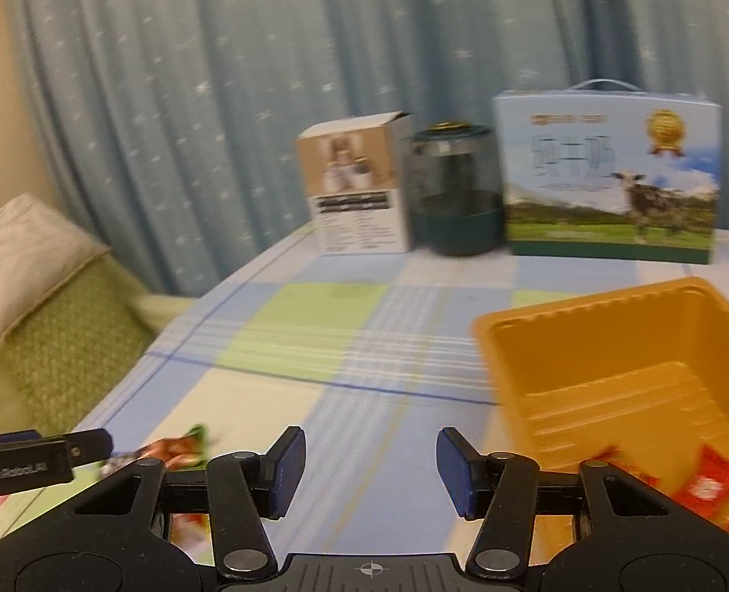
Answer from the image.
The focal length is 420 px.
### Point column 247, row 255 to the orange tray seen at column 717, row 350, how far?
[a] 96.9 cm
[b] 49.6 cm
a

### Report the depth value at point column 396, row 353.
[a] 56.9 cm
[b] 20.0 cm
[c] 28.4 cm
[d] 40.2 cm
d

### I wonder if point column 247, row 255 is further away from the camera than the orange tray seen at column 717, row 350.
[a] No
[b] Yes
b

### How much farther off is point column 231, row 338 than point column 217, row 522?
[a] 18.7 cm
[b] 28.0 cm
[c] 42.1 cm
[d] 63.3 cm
c

